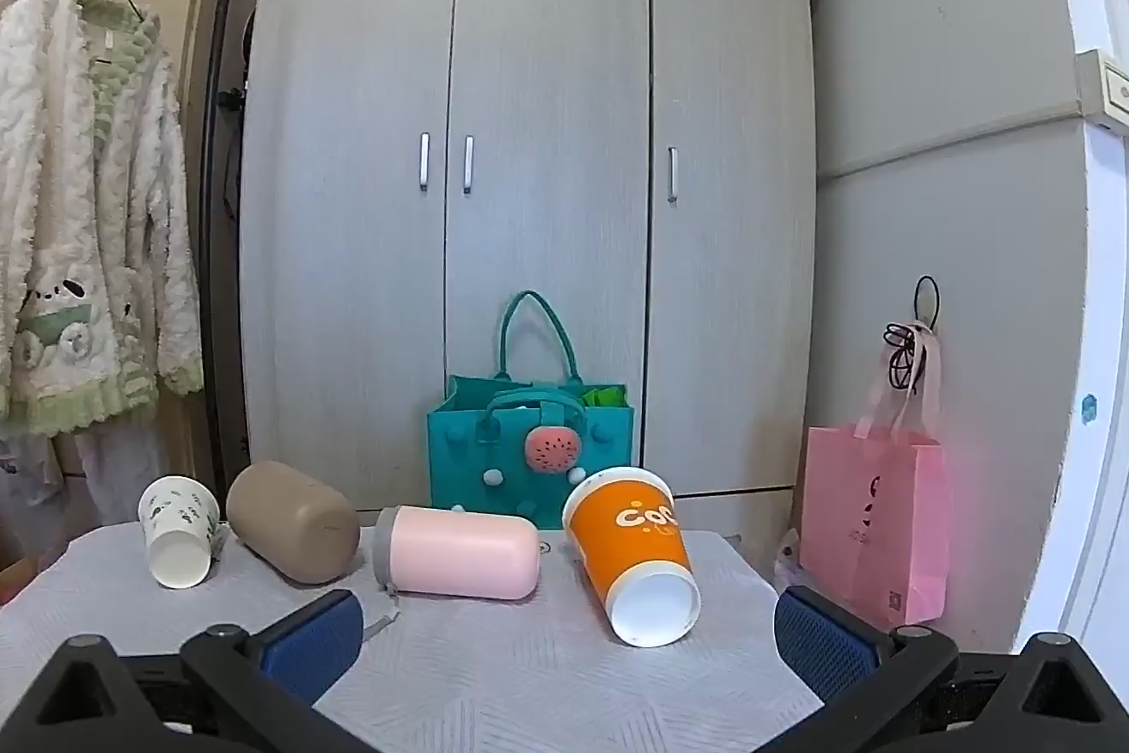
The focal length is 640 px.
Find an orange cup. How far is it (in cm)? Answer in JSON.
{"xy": [621, 519], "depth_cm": 44.2}
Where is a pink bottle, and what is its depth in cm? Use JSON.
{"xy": [421, 550], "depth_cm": 42.9}
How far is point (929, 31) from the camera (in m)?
0.73
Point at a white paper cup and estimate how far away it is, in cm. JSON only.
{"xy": [178, 511], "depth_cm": 42.6}
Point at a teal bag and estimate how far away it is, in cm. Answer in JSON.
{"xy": [512, 445], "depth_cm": 89.9}
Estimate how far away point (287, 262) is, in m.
0.95
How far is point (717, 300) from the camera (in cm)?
112.9
